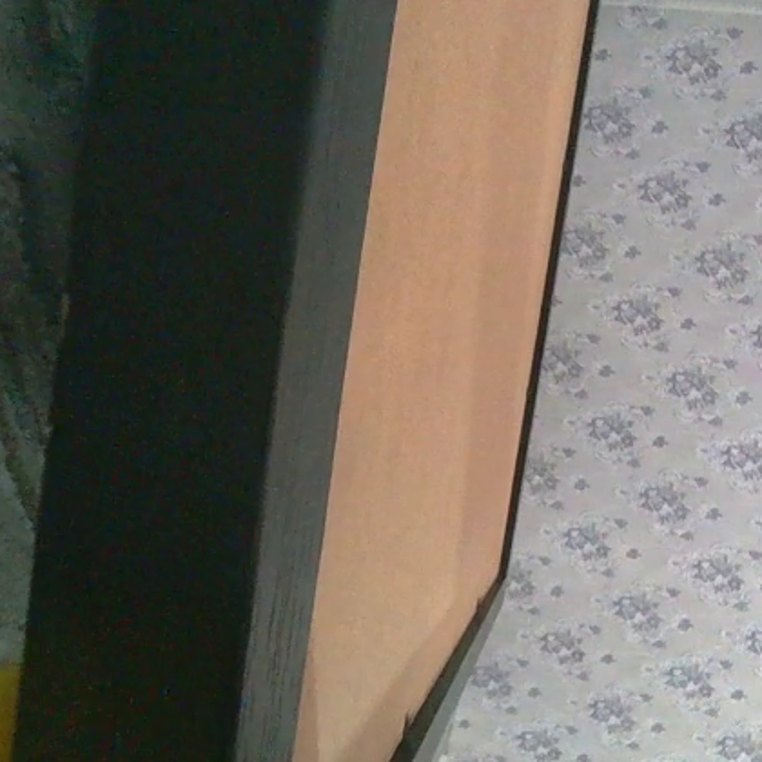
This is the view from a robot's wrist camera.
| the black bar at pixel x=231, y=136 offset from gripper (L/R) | Left: 19 mm |
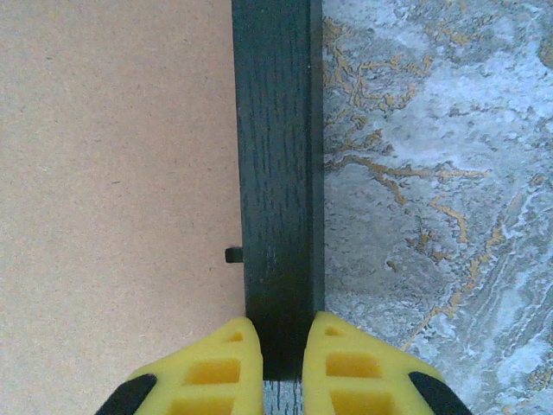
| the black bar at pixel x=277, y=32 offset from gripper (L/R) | Left: 1 mm |
